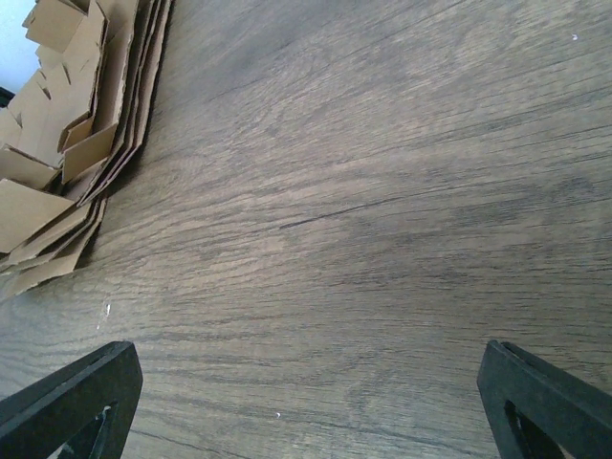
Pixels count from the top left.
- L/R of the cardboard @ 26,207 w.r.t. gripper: left
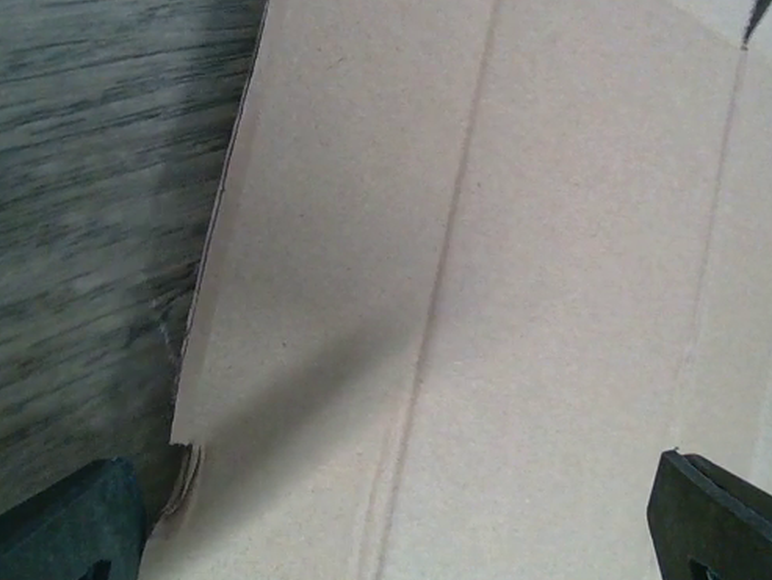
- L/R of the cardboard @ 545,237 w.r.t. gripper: right
